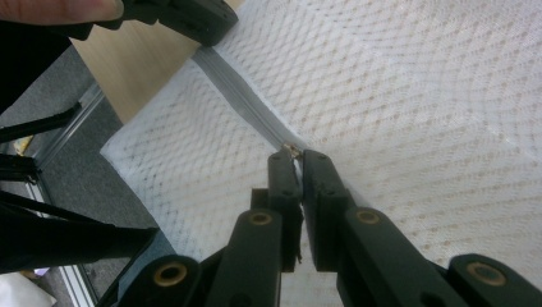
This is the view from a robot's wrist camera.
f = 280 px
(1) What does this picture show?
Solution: A black gripper holds the pull of a zipper on a white mesh fabric item lying on a wooden surface, with part of a hand at the top.
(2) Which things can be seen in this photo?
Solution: White mesh bag, grey zipper, black gripper jaws, wooden surface, carpeted floor, part of a hand
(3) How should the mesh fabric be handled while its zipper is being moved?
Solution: Hold the fabric steady and pull the zipper gently along its track so the mesh doesn't snag.
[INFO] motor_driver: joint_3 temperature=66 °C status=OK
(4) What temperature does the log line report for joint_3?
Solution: The log line reports 66 °C for joint_3.
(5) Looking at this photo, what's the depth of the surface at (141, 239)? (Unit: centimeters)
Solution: 38.6
